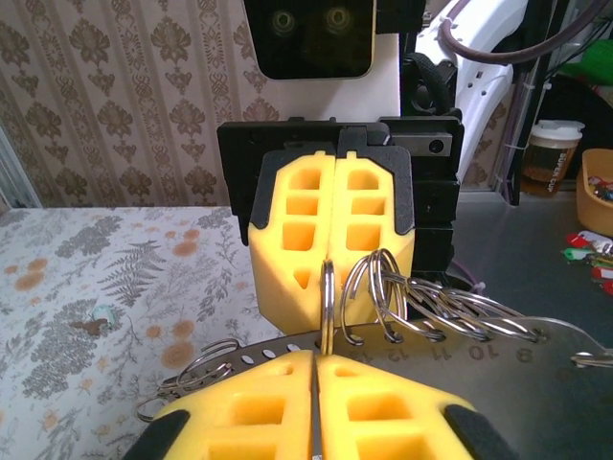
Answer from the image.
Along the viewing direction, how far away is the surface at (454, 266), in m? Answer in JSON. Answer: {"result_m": 0.582}
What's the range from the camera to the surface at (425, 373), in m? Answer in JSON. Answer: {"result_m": 0.091}
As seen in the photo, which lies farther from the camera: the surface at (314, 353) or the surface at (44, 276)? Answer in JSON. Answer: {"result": "surface at (44, 276)"}
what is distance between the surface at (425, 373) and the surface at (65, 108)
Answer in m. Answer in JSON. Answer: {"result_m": 0.828}
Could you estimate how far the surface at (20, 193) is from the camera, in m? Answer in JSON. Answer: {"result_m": 0.795}
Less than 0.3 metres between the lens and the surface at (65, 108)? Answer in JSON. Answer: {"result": false}
